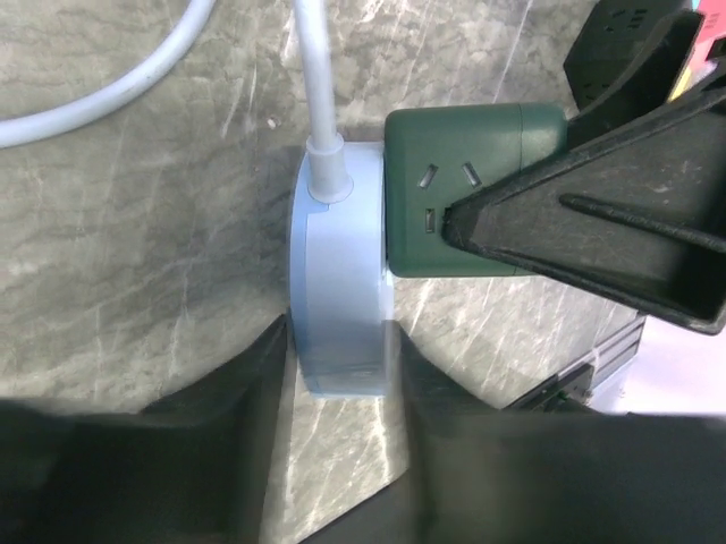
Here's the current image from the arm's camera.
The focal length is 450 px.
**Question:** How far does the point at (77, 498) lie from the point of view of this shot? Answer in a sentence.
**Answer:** Measured from the camera, the point at (77, 498) is 0.039 m away.

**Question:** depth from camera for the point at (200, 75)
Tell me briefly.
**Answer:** The point at (200, 75) sits 0.163 m from the camera.

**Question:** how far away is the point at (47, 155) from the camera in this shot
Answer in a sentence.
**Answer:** The camera sees the point at (47, 155) at a depth of 0.141 m.

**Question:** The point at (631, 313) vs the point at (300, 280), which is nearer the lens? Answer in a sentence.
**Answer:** Checking the point at (631, 313) against the point at (300, 280), the one with less depth is the point at (300, 280).

